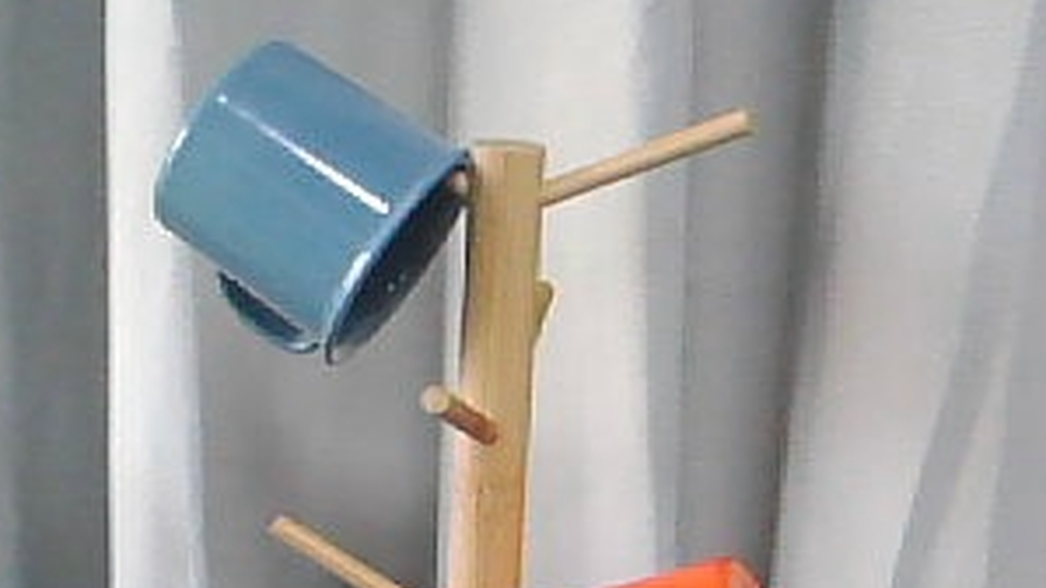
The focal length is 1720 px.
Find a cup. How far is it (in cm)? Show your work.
Position in the image: (306, 183)
Edge pixels: (181, 131), (418, 275)
Span in pixels = sqrt((418 - 181)^2 + (275 - 131)^2) = 277 px
Physical span ≈ 7.9 cm
Depth = focal length * physical span / span in pixels = 1720 * 7.9 / 277 = 49.1 cm
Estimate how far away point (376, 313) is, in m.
0.521
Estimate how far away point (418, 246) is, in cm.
51.2
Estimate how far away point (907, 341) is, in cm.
60.4
